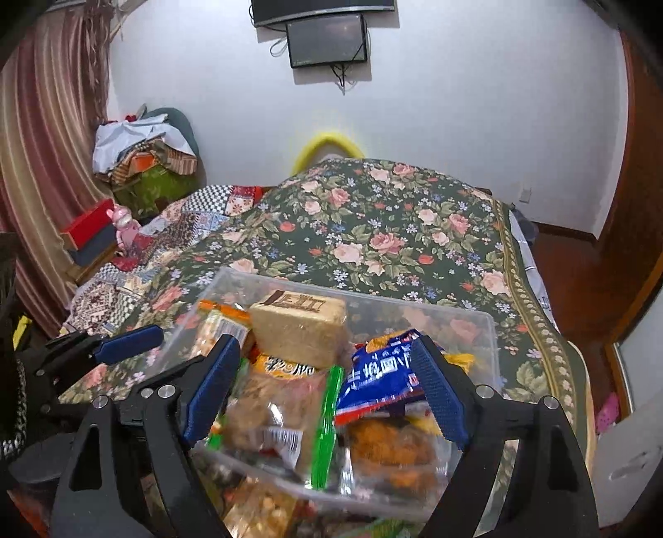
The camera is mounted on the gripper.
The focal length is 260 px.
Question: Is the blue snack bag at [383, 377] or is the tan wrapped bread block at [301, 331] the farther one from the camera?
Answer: The tan wrapped bread block.

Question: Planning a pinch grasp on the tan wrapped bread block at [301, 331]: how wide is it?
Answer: 8.2 centimetres.

